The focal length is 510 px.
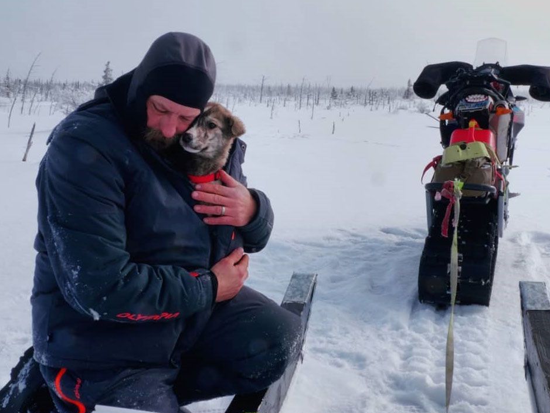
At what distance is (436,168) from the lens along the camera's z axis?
2968 mm

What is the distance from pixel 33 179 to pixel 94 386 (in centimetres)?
633

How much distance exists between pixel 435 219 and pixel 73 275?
216cm

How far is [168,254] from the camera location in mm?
1617

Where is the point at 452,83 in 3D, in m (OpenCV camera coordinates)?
(1.19, -0.83, 3.41)

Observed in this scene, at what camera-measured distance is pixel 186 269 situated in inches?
65.7

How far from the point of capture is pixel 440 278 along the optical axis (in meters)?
2.86

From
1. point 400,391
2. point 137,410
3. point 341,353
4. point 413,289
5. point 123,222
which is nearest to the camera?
point 137,410

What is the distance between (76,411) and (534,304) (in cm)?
189

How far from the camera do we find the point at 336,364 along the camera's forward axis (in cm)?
254

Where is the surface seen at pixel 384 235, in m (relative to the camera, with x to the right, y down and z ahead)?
(1.00, 0.26, 4.62)

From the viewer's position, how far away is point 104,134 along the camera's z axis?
151 cm

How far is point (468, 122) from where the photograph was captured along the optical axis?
3.23m

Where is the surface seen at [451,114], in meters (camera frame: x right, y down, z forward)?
(1.15, -0.60, 3.34)

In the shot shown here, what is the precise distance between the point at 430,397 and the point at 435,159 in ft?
4.76

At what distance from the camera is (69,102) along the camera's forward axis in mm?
21951

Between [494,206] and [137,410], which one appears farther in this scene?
[494,206]

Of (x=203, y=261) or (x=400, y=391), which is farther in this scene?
(x=400, y=391)

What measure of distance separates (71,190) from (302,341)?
120 centimetres

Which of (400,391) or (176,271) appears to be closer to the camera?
(176,271)

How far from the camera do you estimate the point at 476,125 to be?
313 cm

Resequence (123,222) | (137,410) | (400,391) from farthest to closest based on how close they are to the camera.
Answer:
(400,391) → (123,222) → (137,410)

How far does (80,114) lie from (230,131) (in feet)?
2.18
